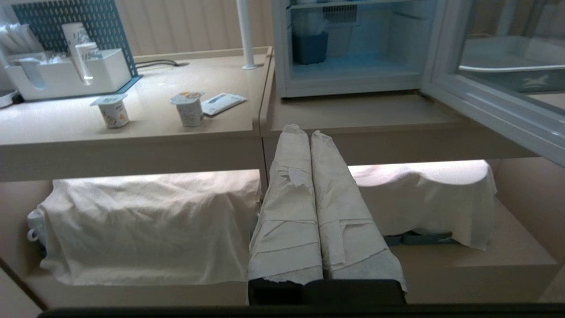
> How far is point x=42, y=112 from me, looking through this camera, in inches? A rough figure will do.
Around 31 inches.
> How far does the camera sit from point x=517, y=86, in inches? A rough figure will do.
Around 26 inches.
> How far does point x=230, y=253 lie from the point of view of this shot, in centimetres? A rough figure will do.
Around 88 centimetres.
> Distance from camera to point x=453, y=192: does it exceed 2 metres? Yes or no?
No.
